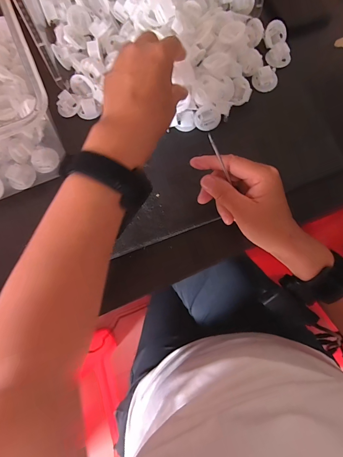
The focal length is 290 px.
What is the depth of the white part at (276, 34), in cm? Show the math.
Edge pixels: (272, 20), (272, 47)
True span ≈ 3.7 cm
Span in the image = 47 - 20 = 27 px
Distance from the camera = focal length · true span / span in the image = 290 · 3.7 / 27 = 39.7 cm
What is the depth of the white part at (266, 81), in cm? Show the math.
Edge pixels: (264, 65), (264, 93)
True span ≈ 3.7 cm
Span in the image = 93 - 65 = 28 px
Distance from the camera = focal length · true span / span in the image = 290 · 3.7 / 28 = 38.3 cm
